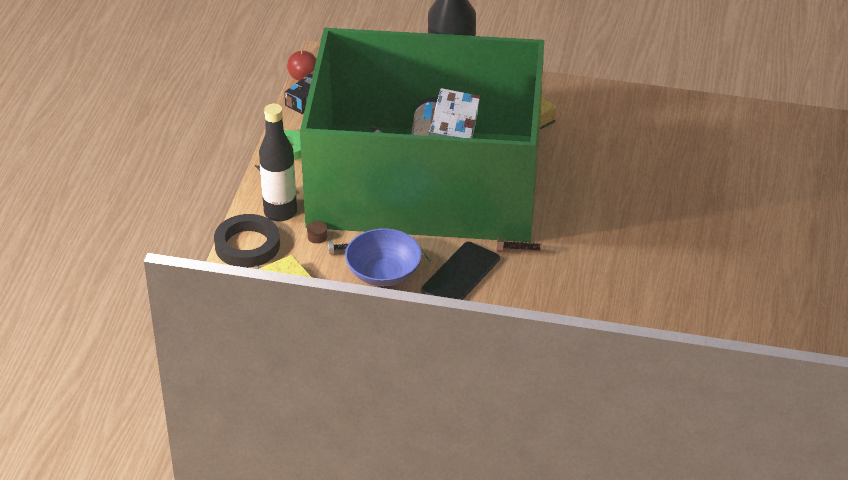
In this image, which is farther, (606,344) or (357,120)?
(357,120)

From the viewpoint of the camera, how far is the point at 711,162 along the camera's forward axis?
345.4 cm

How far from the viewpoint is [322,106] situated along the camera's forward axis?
3.38 meters

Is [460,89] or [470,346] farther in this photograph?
[460,89]

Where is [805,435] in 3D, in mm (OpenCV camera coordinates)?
(588, 301, 2886)

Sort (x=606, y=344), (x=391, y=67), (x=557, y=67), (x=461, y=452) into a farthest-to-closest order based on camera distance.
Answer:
(x=557, y=67) > (x=391, y=67) > (x=461, y=452) > (x=606, y=344)

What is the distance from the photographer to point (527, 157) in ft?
10.38

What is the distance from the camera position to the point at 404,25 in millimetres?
4848

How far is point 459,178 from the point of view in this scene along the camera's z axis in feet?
10.54

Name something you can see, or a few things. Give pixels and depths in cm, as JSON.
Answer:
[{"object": "bolt", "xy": [516, 245], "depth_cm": 326.4}]

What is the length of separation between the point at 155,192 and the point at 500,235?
1319 mm

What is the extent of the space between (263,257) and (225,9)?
70.52 inches

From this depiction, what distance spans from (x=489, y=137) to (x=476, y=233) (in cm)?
28.0

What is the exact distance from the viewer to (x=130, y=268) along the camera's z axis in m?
4.17

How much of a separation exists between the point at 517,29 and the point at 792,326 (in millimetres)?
1868

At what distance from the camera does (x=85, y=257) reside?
4.20 metres

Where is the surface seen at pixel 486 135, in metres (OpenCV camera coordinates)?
(0.117, -0.196, 3.509)

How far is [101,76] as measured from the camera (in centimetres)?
469.1
